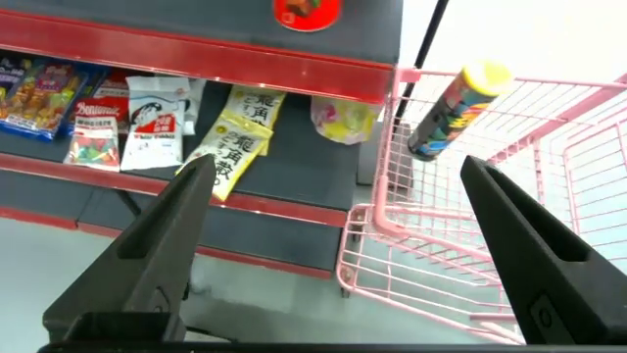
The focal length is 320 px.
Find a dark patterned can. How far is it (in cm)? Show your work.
Pixel: (446, 108)
Edges: (443, 93), (470, 123)
Span in pixels = sqrt((470 - 443)^2 + (123 - 93)^2) = 40 px
Real span ≈ 6.4 cm
Distance from the camera = focal length * real span / span in pixels = 320 * 6.4 / 40 = 51.2 cm
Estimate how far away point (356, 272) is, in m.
0.992
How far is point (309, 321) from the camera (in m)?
1.040
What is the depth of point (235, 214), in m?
1.051
